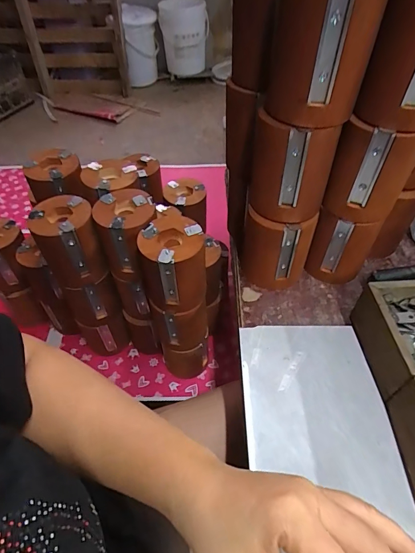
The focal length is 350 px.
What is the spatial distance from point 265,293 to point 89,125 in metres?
2.32

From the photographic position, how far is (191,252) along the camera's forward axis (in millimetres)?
400

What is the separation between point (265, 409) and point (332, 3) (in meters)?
0.34

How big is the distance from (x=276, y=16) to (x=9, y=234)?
511 mm

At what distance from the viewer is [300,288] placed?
1.485 feet

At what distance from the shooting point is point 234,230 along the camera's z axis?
1.613 feet

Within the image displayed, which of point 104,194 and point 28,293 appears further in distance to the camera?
point 28,293

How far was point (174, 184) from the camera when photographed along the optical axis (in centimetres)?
66.1

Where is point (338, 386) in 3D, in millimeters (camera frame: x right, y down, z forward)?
(133, 112, 359)

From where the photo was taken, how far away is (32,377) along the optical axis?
0.873ft

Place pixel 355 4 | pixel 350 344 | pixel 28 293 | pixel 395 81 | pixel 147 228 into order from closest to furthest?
pixel 355 4 < pixel 395 81 < pixel 350 344 < pixel 147 228 < pixel 28 293

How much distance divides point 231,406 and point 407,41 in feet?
1.35

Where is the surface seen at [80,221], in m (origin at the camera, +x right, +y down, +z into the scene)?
(-0.161, -0.070, 0.446)

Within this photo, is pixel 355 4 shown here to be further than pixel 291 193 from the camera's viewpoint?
No

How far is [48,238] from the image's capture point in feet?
1.40

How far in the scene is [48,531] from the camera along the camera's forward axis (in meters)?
0.17

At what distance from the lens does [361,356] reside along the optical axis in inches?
14.72

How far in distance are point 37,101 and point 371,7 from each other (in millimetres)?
2597

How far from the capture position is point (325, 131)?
0.31 m

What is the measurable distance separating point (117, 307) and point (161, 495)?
1.398 ft

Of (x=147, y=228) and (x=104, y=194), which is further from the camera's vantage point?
(x=104, y=194)

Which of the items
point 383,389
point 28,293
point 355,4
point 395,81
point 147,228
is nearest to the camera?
point 355,4

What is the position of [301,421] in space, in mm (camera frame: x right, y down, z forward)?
(90, 138, 337)
